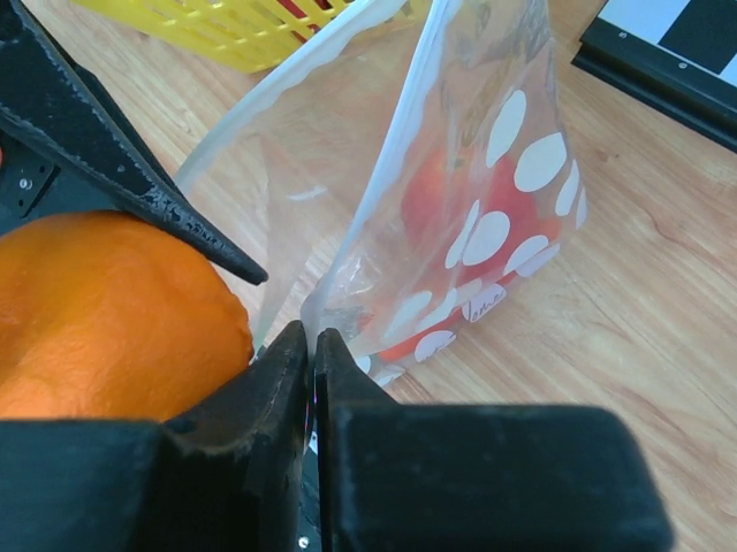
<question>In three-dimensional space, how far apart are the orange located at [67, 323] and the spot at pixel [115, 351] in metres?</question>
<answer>Straight line: 0.010 meters.</answer>
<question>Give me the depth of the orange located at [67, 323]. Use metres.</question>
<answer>Somewhere near 0.080 meters.</answer>
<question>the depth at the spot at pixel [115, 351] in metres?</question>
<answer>Its depth is about 0.080 meters.</answer>
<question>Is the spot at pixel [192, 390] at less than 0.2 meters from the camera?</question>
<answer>Yes</answer>
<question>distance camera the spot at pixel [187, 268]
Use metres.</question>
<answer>It's 0.095 meters away.</answer>
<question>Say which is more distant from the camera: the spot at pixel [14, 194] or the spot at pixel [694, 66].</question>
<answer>It's the spot at pixel [14, 194].</answer>
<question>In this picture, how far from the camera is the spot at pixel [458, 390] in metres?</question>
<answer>0.350 meters.</answer>
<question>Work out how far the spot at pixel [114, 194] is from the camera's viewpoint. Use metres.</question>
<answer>About 0.093 meters.</answer>
